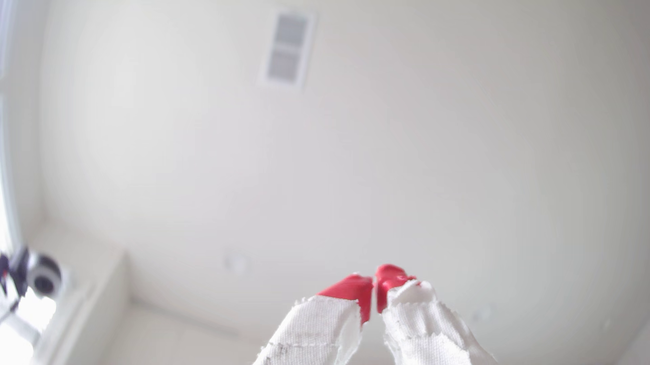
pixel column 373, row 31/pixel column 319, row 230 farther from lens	pixel column 319, row 230
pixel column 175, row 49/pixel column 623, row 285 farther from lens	pixel column 623, row 285
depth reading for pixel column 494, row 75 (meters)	1.25
